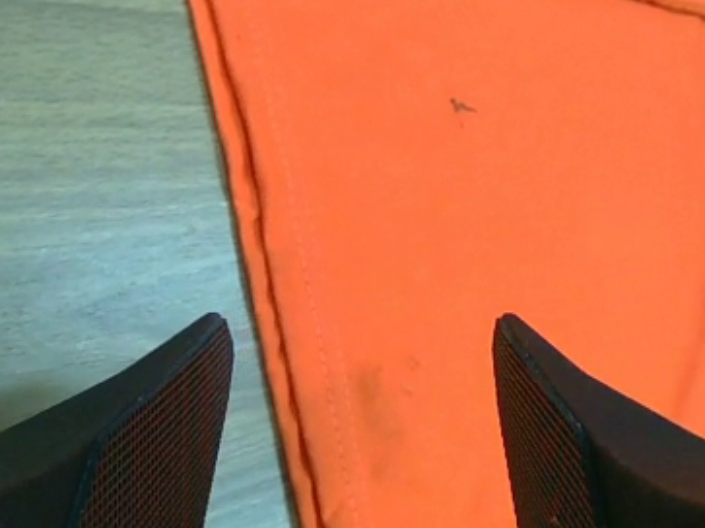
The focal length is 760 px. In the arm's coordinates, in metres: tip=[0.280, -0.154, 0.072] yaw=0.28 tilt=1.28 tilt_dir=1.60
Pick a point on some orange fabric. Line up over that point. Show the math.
Orange fabric: at (529, 61)
Where the gripper would land: (204, 358)
Error right in the picture ≈ 0.137 m
Error up in the picture ≈ 0.135 m
Picture right, in the arm's axes = (cos(yaw), sin(yaw)) = (cos(0.28), sin(0.28)) = (0.961, 0.276)
Picture up, in the arm's axes = (-sin(yaw), cos(yaw)) = (-0.276, 0.961)
Move = error right * picture right + error up * picture up = 0.137 * (0.961, 0.276) + 0.135 * (-0.276, 0.961) = (0.094, 0.168) m
Target = tip + move = (0.280, -0.154) + (0.094, 0.168) = (0.374, 0.014) m
Distance to move = sqrt(0.094^2 + 0.168^2) = 0.193 m
Lined up to begin with (within 0.02 m)? 0.193 >= 0.02, so no
